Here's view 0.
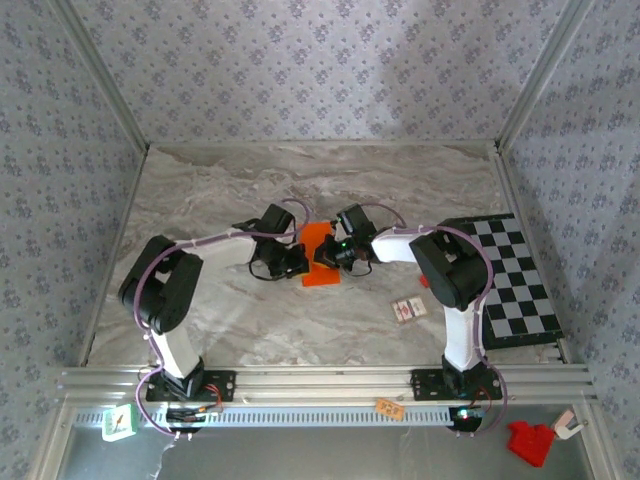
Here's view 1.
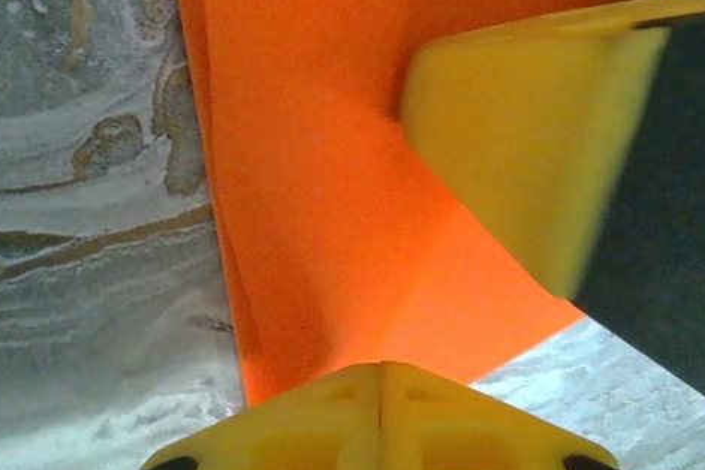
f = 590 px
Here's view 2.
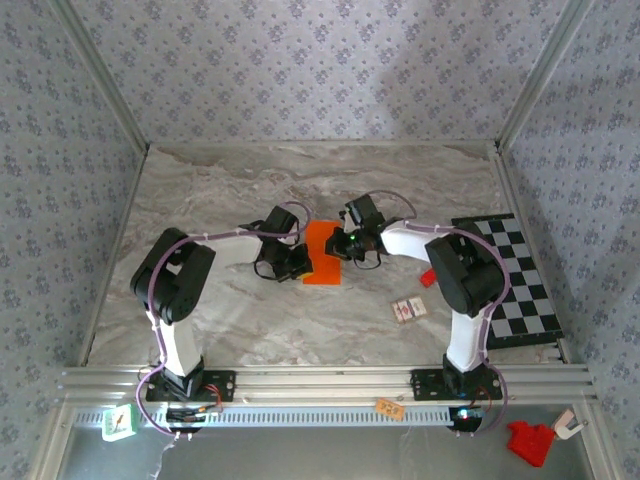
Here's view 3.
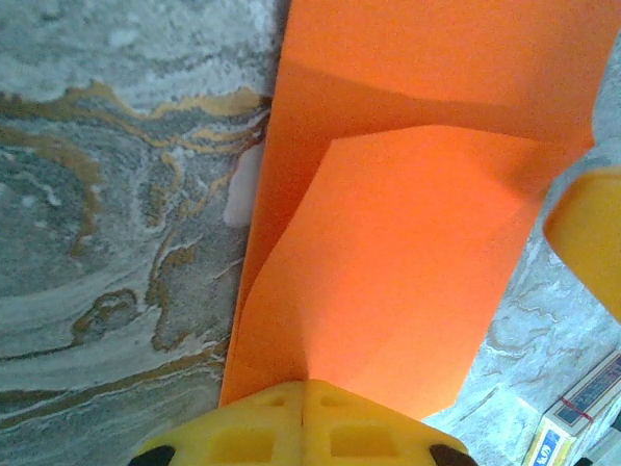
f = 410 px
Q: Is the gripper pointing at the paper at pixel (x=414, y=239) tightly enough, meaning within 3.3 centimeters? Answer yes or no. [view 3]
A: no
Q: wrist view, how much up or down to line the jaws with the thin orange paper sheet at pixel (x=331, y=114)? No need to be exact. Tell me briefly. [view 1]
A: Approximately 4 centimeters up.
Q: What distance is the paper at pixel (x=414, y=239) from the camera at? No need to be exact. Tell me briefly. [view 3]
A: It's roughly 8 centimeters from the lens.
